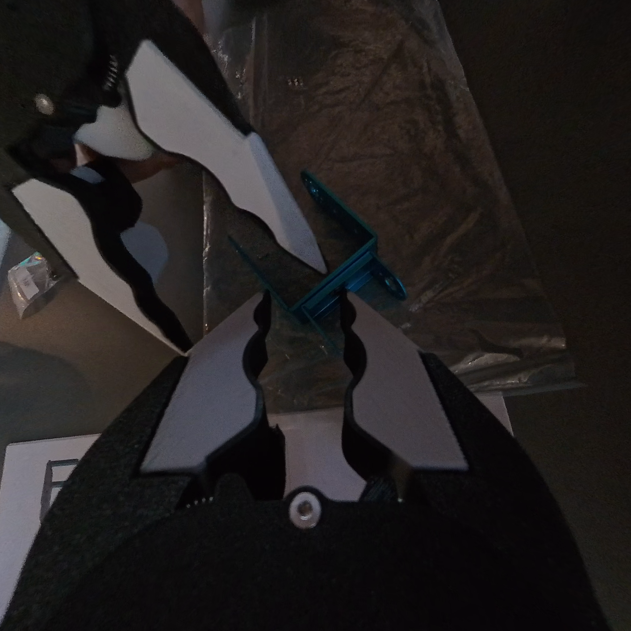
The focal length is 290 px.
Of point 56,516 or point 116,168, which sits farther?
point 116,168

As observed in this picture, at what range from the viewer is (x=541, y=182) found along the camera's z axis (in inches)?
6.02

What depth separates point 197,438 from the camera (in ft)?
0.22

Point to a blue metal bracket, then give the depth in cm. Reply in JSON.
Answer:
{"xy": [338, 278], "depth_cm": 13.6}

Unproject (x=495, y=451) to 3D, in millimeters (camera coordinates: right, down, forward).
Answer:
(40, 31, 66)

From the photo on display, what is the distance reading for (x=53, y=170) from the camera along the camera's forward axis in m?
0.12

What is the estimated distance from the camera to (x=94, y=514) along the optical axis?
0.173ft

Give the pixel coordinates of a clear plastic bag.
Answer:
(395, 143)

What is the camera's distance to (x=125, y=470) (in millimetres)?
60

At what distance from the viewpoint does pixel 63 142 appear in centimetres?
11.6

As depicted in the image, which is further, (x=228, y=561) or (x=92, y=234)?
(x=92, y=234)

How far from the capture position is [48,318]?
0.20m

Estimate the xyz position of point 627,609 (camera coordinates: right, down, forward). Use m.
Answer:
(0.110, 0.104, 0.103)

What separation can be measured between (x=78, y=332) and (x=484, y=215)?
25.9 centimetres

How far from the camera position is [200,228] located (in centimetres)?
19.5

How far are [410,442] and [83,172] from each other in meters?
0.17

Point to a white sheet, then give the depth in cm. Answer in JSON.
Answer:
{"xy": [29, 481], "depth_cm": 17.0}

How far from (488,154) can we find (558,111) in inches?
1.63

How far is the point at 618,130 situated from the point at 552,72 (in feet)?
0.17

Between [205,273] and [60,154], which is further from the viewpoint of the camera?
[205,273]
